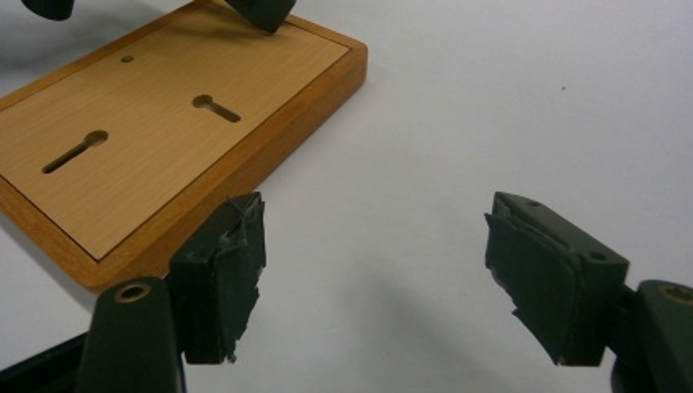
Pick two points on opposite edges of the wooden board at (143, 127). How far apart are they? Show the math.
Actual size ≈ 14.8 cm
Edge pixels: (29, 236), (250, 27)
Apparent size = √((250 - 29)² + (236 - 27)²) = 304 px
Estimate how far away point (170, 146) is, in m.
0.151
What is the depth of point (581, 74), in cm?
22.1
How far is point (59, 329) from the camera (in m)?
0.129
